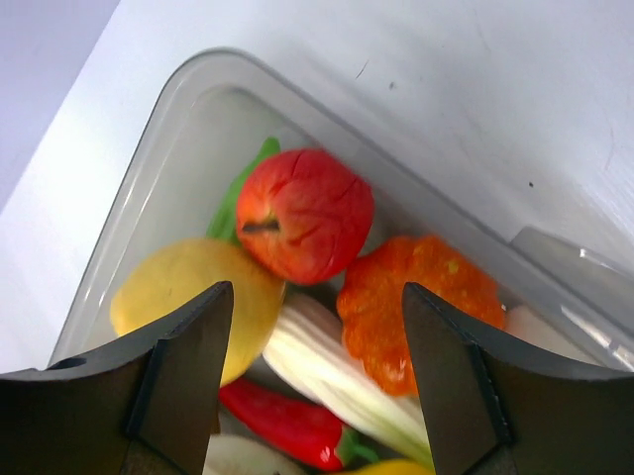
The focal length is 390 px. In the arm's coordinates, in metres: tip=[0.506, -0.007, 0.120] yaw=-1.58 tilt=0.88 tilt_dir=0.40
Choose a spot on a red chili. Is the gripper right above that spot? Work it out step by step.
Red chili: at (300, 427)
Spot straight below the gripper: (357, 274)
Gap right in the picture ≈ -0.041 m
Gap up in the picture ≈ -0.097 m
Picture right, in the arm's axes = (cos(yaw), sin(yaw)) = (cos(-1.58), sin(-1.58)) = (-0.009, -1.000)
Picture up, in the arm's axes = (-sin(yaw), cos(yaw)) = (1.000, -0.009)
Move = gap right × picture right + gap up × picture up = -0.041 × (-0.009, -1.000) + (-0.097) × (1.000, -0.009) = (-0.097, 0.042) m
Target = tip + move = (0.506, -0.007) + (-0.097, 0.042) = (0.409, 0.035) m
Distance to move = √((-0.097)² + 0.042²) = 0.106 m
Lined up (within 0.02 m)? 0.106 ≥ 0.02, so no
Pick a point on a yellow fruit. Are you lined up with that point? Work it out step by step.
Yellow fruit: at (185, 267)
Spot straight below the gripper: (357, 274)
Gap right in the picture ≈ -0.063 m
Gap up in the picture ≈ 0.006 m
Picture right, in the arm's axes = (cos(yaw), sin(yaw)) = (cos(-1.58), sin(-1.58)) = (-0.009, -1.000)
Picture up, in the arm's axes = (-sin(yaw), cos(yaw)) = (1.000, -0.009)
Move = gap right × picture right + gap up × picture up = -0.063 × (-0.009, -1.000) + 0.006 × (1.000, -0.009) = (0.007, 0.063) m
Target = tip + move = (0.506, -0.007) + (0.007, 0.063) = (0.513, 0.056) m
Distance to move = √(0.007² + 0.063²) = 0.063 m
Lined up (within 0.02 m)? 0.063 ≥ 0.02, so no
